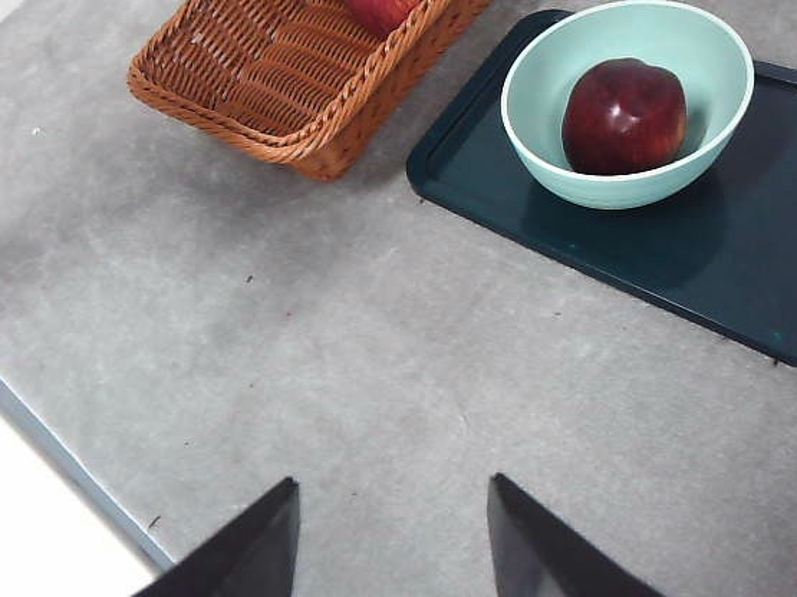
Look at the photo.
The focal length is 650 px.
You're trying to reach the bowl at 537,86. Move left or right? right
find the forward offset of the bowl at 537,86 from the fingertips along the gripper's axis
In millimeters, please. 289
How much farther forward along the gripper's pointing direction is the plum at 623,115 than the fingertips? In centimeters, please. 23.6
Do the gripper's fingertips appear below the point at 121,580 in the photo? no
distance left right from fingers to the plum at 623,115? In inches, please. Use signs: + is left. -4.5
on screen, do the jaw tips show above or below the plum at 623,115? below
